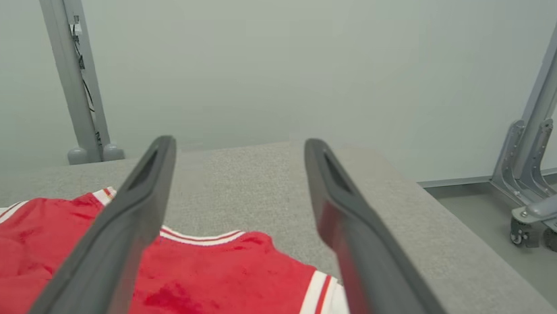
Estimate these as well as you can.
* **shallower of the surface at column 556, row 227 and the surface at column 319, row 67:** The surface at column 319, row 67
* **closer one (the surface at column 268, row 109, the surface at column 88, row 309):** The surface at column 88, row 309
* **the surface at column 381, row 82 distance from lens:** 73.4 cm
